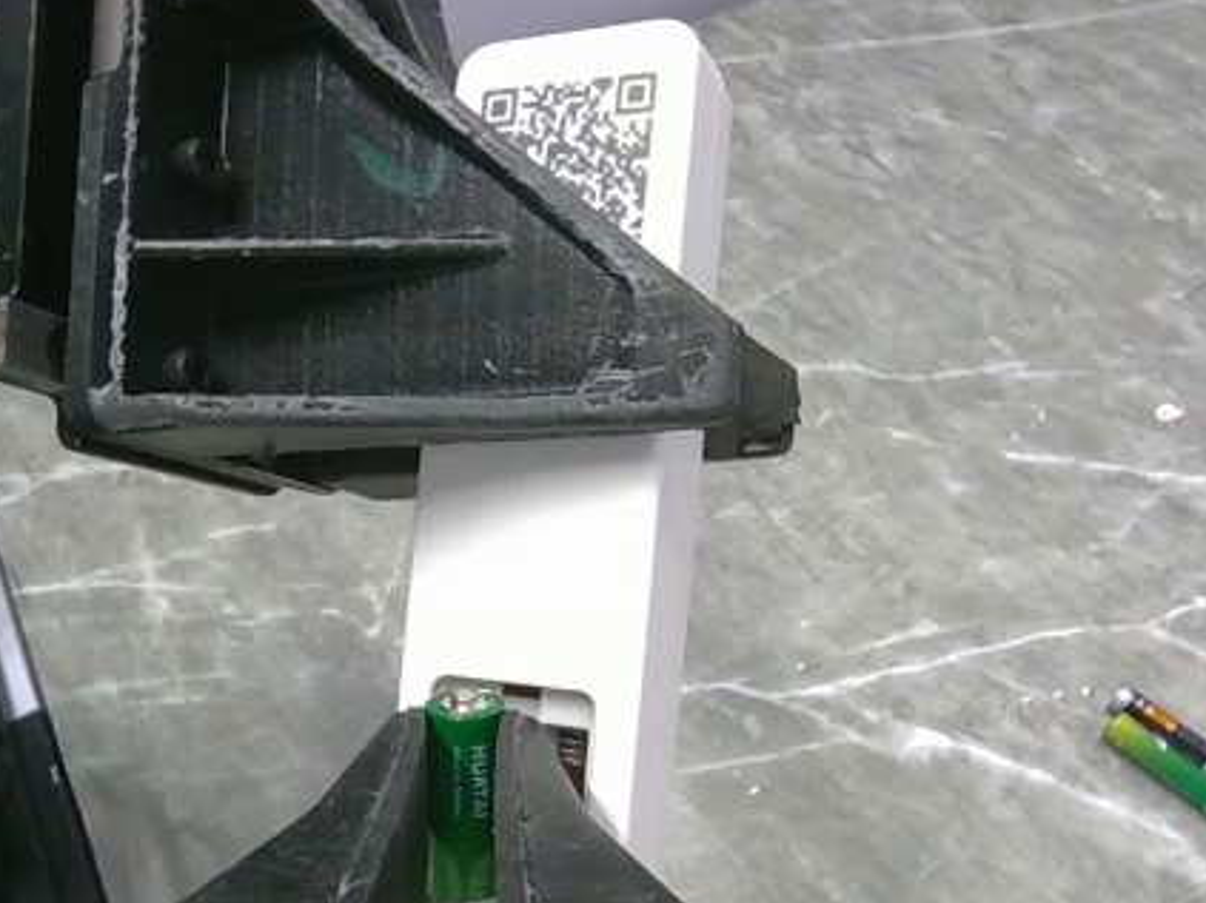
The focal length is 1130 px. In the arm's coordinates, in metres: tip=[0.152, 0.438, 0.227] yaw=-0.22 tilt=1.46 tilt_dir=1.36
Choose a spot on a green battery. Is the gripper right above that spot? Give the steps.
Green battery: pixel (1124, 736)
Spot straight below the gripper: (463, 742)
Error right in the image ≈ 0.183 m
Error up in the image ≈ 0.096 m
Image right, in the arm's axes = (cos(yaw), sin(yaw)) = (cos(-0.22), sin(-0.22)) = (0.976, -0.218)
Image up, in the arm's axes = (-sin(yaw), cos(yaw)) = (0.218, 0.976)
Move = error right × image right + error up × image up = 0.183 × (0.976, -0.218) + 0.096 × (0.218, 0.976) = (0.200, 0.054) m
Target = tip + move = (0.152, 0.438) + (0.200, 0.054) = (0.352, 0.492) m
Length of the move = √(0.200² + 0.054²) = 0.207 m
Lined up (within 0.02 m)? 0.207 ≥ 0.02, so no
